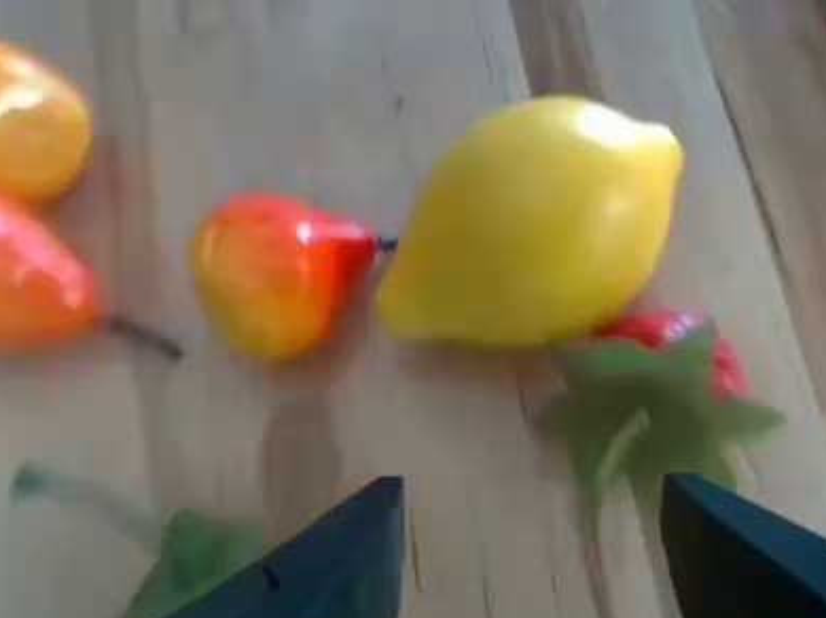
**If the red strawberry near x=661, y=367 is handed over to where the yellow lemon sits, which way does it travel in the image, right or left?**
left

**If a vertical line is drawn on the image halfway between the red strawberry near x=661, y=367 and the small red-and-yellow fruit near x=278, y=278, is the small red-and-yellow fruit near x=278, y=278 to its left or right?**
left

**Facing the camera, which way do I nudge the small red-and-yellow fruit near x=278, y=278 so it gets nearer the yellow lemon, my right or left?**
left

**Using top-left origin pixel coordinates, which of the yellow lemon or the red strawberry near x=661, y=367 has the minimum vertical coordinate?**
the yellow lemon

